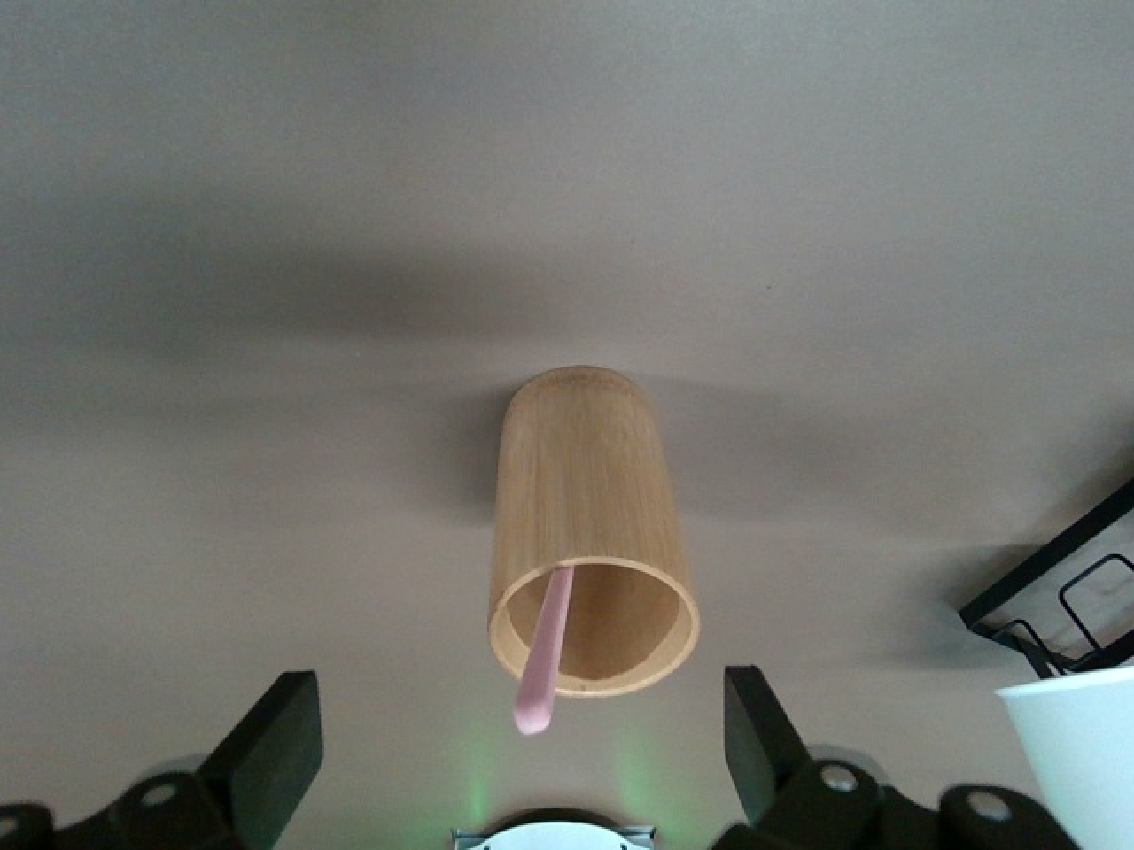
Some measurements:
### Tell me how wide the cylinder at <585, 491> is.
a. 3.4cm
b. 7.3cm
b

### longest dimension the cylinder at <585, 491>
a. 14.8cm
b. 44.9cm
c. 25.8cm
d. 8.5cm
a

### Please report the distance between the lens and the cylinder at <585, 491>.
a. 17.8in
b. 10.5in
b

